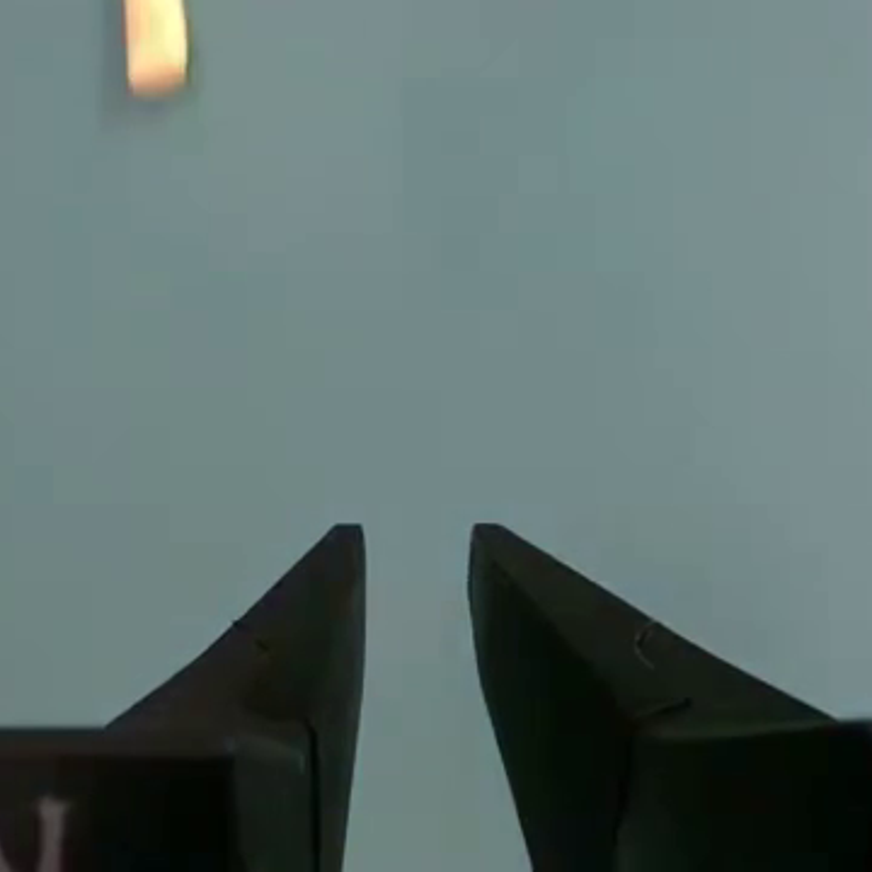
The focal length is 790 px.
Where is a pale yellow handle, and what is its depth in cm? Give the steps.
Location: (151, 39)
Edge pixels: (127, 48), (187, 48)
Size in the image = 187 − 127 = 60 px
True size ≈ 2.0 cm
Distance from the camera = focal length × true size / size in the image = 790 × 2.0 / 60 = 26.3 cm
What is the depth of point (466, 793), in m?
0.19
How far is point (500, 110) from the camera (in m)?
0.24
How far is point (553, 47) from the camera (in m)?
0.24
